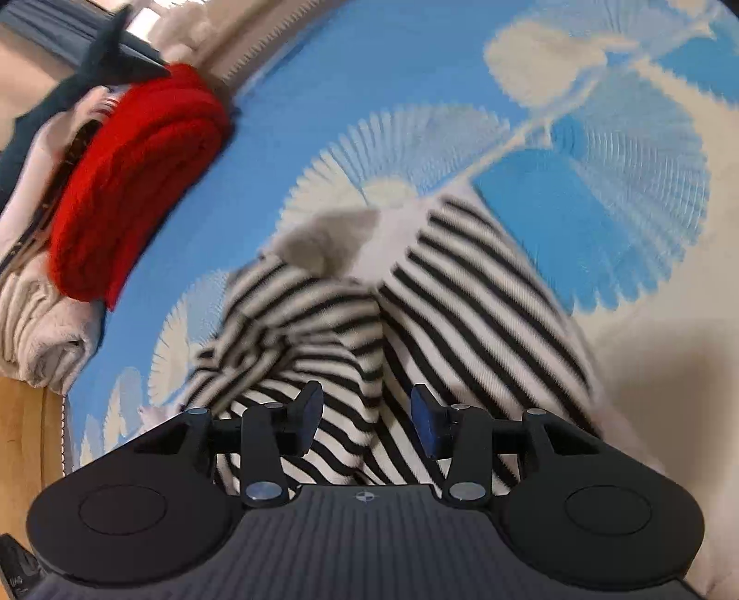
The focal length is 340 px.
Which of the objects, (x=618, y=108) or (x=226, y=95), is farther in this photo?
(x=226, y=95)

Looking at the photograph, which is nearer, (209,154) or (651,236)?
(651,236)

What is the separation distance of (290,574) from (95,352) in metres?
1.004

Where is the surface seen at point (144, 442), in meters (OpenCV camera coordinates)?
(-0.055, 0.032, 0.068)

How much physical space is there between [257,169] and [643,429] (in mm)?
512

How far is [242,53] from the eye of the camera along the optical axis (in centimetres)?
74.8

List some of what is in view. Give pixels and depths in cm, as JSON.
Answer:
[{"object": "folded red knit", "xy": [134, 175], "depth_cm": 51.1}]

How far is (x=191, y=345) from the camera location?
0.405 m

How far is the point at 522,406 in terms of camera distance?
17.5cm

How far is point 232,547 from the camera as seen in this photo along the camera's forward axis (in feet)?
0.137

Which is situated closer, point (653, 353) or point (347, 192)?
point (653, 353)

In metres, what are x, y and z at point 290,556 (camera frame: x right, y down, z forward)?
(-0.011, 0.037, 0.042)

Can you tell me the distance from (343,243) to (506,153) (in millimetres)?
150

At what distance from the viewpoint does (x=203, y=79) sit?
765 mm

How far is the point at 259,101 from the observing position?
56.3 cm

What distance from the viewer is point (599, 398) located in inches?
5.91

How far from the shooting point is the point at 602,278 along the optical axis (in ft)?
0.546

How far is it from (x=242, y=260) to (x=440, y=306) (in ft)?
0.854
